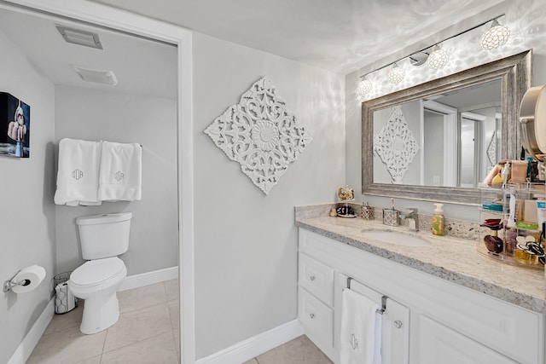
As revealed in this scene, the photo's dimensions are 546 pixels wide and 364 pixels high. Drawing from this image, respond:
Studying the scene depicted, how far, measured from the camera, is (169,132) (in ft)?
9.13

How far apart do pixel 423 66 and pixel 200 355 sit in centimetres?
238

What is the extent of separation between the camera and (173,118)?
9.21 ft

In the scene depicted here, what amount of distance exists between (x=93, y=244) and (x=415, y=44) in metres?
3.19

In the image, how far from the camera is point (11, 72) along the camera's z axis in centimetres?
154

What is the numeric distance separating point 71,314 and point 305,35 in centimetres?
305

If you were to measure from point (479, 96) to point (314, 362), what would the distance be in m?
1.98

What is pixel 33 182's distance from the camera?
1.84m

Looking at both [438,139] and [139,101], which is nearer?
[438,139]

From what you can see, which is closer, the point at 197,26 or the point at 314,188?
the point at 197,26

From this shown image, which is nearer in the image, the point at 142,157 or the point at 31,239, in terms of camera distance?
the point at 31,239

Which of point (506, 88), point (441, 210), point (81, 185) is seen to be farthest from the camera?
point (81, 185)

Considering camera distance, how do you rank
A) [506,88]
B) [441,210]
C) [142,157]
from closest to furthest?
[506,88], [441,210], [142,157]

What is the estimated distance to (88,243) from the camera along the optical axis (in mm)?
2291

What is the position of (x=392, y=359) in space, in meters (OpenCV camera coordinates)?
(0.59, 0.88, 1.17)

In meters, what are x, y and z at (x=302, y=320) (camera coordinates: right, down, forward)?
(0.23, 1.08, 1.84)

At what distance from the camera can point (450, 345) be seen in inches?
37.2

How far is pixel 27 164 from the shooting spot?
5.74 ft

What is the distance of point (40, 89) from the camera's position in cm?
194

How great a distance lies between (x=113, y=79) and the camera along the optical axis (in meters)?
2.17

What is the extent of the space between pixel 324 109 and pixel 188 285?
168 centimetres

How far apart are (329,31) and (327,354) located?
2100 mm

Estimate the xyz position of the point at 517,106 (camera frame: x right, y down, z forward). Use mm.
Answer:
(1226, -381, 1187)
